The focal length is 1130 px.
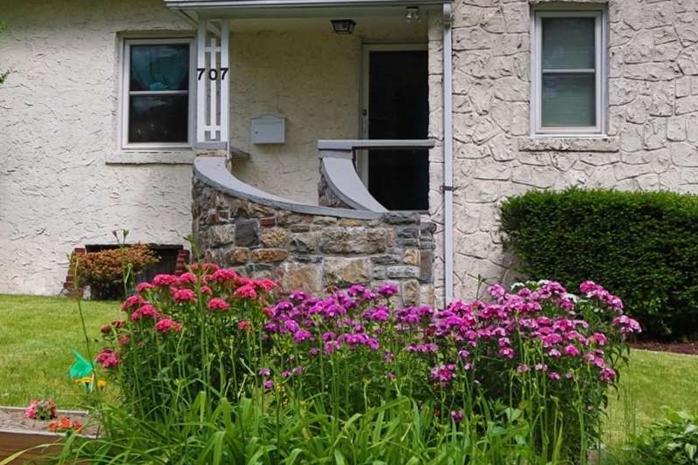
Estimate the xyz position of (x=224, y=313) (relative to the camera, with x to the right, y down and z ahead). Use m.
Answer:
(-0.48, 0.32, 4.48)

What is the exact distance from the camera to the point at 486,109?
11318 mm

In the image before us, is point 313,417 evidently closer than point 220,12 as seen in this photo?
Yes

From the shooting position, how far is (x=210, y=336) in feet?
14.2

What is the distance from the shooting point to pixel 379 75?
1270 centimetres

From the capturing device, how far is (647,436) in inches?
199

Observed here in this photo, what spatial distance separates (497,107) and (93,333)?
511cm

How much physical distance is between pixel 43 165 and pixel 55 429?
8987mm

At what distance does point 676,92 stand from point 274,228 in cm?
474

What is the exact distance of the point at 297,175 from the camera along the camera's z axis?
12426 millimetres

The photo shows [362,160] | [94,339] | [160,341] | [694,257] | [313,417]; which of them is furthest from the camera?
[362,160]

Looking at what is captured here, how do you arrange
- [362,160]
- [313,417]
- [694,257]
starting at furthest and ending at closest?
[362,160] → [694,257] → [313,417]

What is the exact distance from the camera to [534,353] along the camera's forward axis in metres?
4.57

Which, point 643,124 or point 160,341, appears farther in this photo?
point 643,124

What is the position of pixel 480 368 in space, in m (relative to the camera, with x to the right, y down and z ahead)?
(0.56, 0.57, 4.76)

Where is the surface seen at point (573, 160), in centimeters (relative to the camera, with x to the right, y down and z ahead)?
(225, -72, 1117)

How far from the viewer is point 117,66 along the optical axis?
12617 millimetres

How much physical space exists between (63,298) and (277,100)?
10.4ft

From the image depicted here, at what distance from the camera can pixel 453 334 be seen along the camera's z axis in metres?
4.62

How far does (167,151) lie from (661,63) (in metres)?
5.34

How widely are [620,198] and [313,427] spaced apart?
7.08 meters

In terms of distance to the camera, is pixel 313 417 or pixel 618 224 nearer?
pixel 313 417

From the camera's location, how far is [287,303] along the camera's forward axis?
178 inches
